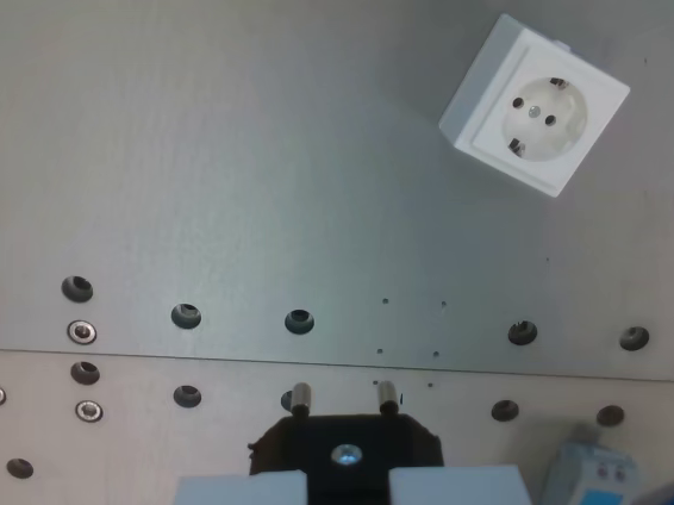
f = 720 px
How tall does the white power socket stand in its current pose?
5.4 cm

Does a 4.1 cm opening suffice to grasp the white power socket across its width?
no

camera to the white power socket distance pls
35.5 cm

